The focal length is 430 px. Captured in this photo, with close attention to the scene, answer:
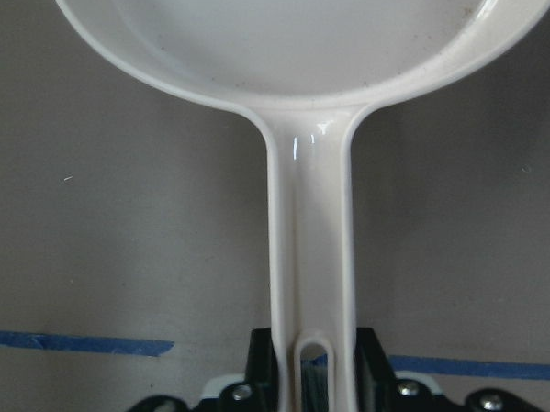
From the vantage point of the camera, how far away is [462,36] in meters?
0.178

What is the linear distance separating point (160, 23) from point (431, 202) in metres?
0.167

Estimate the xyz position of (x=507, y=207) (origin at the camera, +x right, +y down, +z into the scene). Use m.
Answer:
(0.130, 0.001, 0.237)

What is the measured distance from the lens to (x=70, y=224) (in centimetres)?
25.0

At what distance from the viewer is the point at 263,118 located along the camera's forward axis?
0.149m

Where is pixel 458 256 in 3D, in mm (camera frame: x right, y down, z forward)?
(105, 29, 243)

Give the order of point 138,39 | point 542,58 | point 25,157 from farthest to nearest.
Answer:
1. point 25,157
2. point 542,58
3. point 138,39

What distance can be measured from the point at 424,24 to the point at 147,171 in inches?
6.35

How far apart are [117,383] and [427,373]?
0.189m

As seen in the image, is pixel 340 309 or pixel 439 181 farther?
pixel 439 181

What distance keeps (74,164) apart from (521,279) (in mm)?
264

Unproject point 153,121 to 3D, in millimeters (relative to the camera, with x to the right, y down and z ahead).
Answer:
(-68, -47, 238)

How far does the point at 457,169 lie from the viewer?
235mm

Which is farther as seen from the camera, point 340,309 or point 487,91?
point 487,91

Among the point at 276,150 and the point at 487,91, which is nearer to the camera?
the point at 276,150

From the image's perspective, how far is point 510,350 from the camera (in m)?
0.251

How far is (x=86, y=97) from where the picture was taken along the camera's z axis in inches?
9.33

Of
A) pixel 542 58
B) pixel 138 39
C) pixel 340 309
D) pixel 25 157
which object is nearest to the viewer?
pixel 340 309

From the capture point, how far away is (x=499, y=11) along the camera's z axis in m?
0.167

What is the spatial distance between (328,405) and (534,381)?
0.176m

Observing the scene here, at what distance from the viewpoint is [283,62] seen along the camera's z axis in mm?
191

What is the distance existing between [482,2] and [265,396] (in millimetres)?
179

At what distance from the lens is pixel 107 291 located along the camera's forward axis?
0.256m
